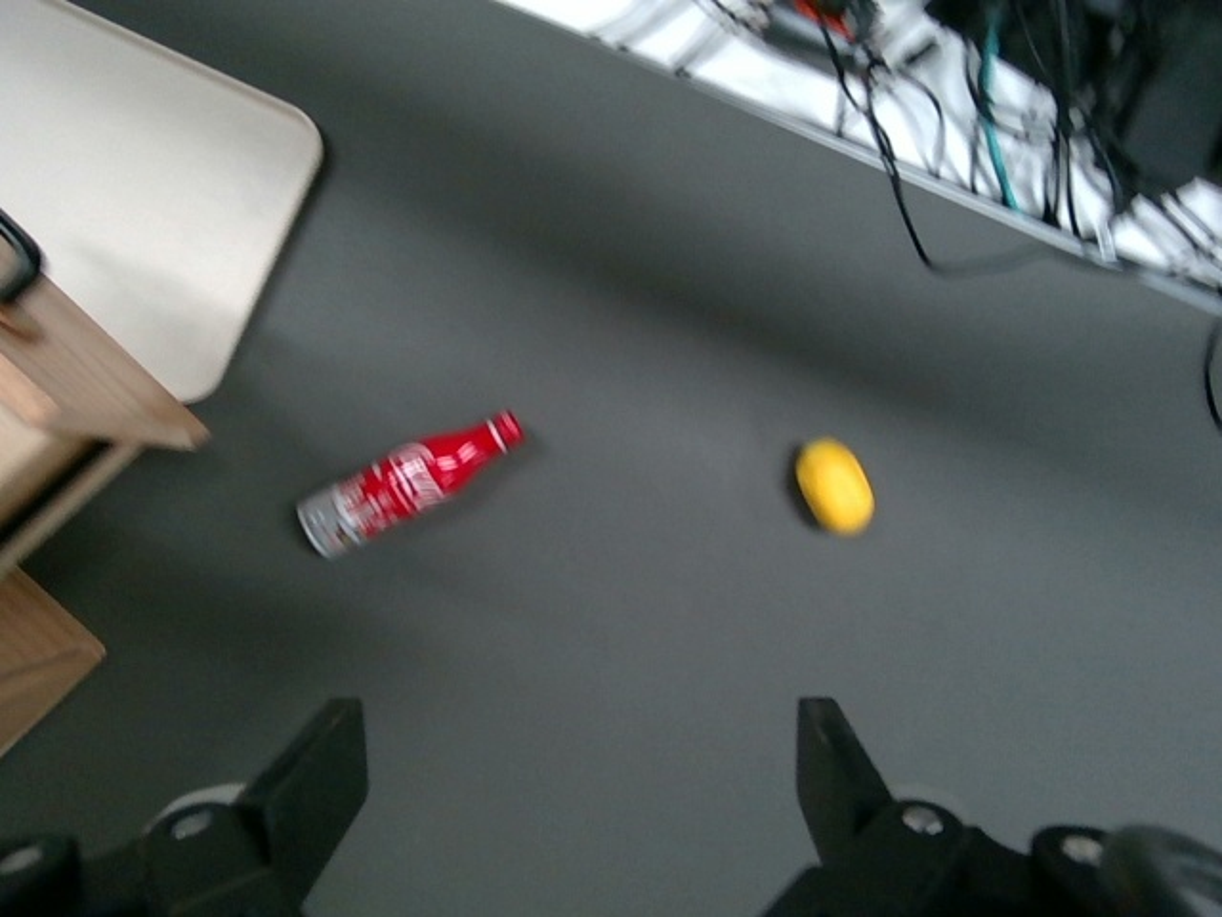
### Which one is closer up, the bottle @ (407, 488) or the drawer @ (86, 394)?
The drawer.

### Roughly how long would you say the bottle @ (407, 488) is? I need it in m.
0.19 m.

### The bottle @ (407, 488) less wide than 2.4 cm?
No.

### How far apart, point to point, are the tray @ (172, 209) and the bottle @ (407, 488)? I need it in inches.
13 in.

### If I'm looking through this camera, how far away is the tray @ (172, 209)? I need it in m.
0.62 m.

